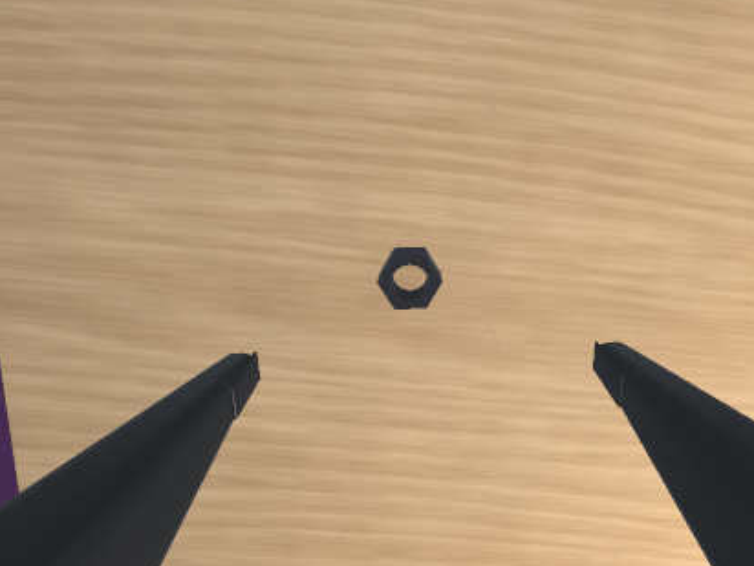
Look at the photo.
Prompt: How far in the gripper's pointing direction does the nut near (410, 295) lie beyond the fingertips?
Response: Still 24.6 cm.

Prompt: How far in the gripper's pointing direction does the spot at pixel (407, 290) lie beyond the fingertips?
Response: Still 25.7 cm.

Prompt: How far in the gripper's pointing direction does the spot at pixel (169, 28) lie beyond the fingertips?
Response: Still 25.5 cm.

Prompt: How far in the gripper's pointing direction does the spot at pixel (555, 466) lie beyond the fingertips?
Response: Still 26.0 cm.

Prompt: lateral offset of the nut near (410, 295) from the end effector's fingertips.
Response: My estimate is 0.9 cm left.

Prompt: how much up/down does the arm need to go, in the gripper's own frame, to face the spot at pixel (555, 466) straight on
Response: Move 22.1 cm down.

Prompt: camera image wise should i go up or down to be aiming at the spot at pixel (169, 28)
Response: Head up to aim at the spot at pixel (169, 28).

